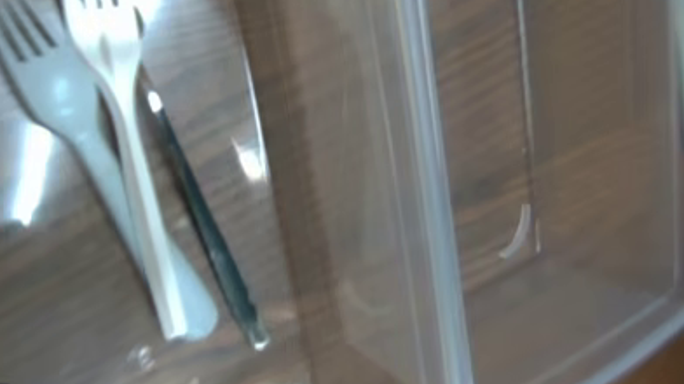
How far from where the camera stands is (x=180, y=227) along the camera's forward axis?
0.251 meters

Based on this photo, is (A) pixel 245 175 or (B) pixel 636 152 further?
(B) pixel 636 152

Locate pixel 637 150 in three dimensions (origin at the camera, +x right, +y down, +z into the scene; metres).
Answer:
(0.221, -0.030, 0.449)

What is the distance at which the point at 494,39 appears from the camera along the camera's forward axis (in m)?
0.351

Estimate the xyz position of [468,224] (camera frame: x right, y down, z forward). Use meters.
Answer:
(0.076, 0.020, 0.356)

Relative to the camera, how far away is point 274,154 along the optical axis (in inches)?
10.80

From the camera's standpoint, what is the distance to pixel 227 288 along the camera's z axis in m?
0.267

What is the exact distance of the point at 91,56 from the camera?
0.729 feet

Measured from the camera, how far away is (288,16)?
272 millimetres

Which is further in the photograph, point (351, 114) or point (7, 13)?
point (351, 114)

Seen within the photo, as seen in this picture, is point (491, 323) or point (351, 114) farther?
point (491, 323)

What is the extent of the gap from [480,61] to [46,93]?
0.241 metres

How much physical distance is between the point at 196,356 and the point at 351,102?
14.9cm

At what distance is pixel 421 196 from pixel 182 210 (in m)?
0.111

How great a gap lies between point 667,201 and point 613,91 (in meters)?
0.119

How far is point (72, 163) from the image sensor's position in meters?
0.221

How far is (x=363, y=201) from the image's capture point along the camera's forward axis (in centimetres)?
30.8
